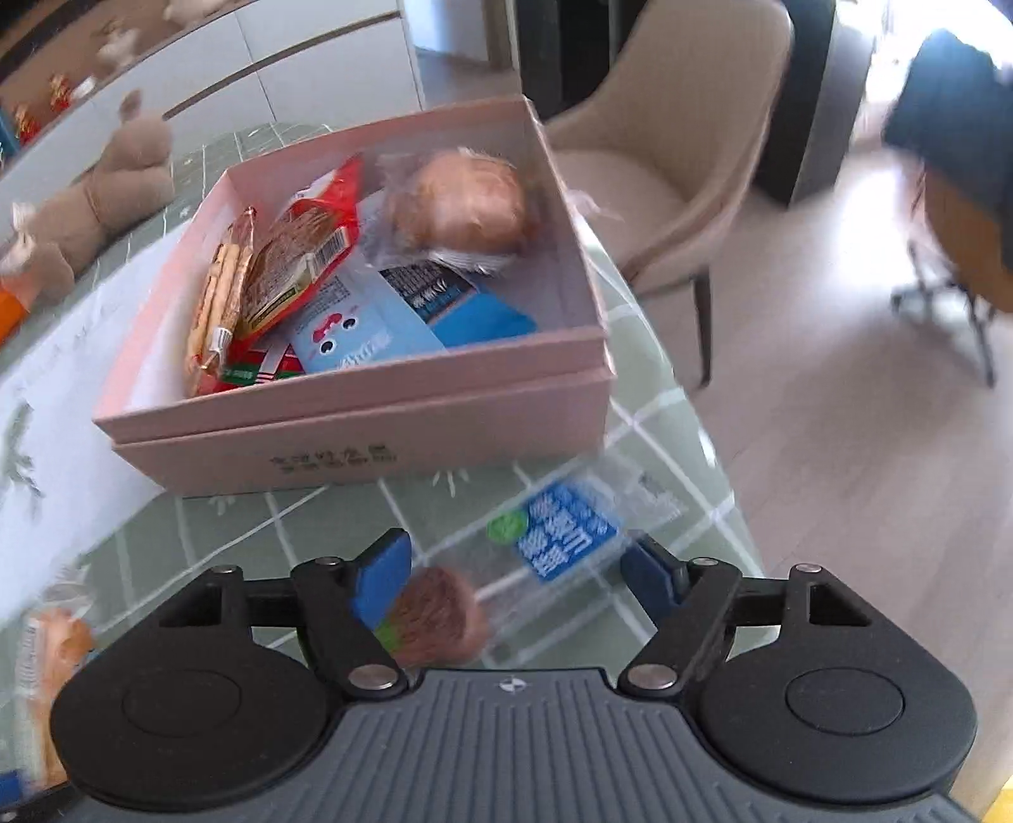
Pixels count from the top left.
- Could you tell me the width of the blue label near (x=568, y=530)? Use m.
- 0.031 m
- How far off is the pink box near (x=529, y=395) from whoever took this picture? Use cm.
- 14.1 cm
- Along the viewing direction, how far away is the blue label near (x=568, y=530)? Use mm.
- 166 mm
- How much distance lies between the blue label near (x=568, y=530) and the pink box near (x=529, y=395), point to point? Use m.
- 0.055 m
